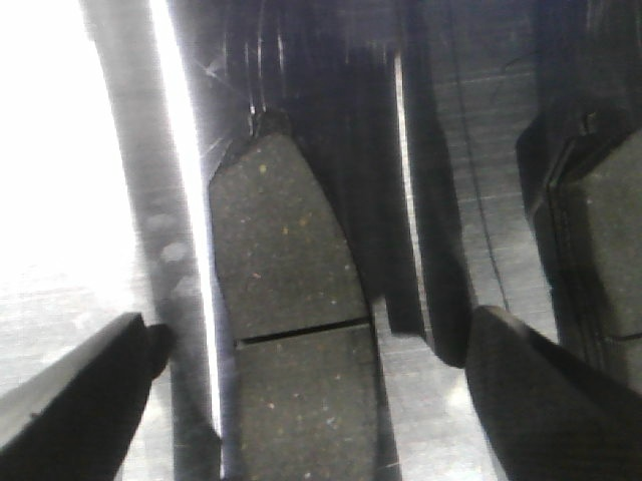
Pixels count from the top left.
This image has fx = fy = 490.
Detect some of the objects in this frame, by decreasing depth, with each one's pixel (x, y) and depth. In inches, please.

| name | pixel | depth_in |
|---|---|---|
| dark gray brake pad | [596, 199] | 4.7 |
| dark gray brake pad | [308, 401] | 4.5 |
| dark gray brake pad | [547, 414] | 3.3 |
| dark gray brake pad | [78, 418] | 3.2 |

